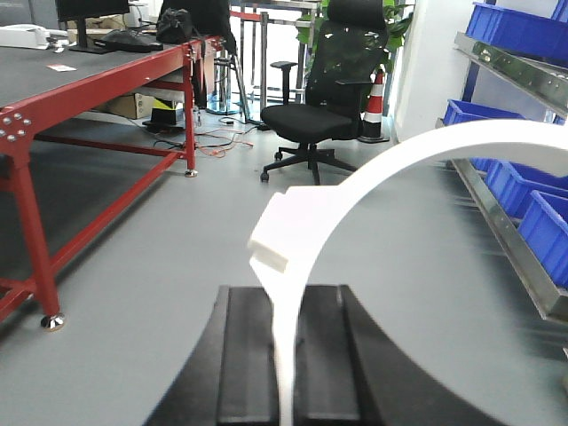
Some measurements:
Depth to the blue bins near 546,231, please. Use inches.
approx. 55.1 in

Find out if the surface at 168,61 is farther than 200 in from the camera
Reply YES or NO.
NO

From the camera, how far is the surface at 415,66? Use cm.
approx. 291.0 cm

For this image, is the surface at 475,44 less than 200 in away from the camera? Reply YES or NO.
YES

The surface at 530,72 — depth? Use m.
approx. 1.646 m

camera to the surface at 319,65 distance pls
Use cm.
approx. 276.8 cm

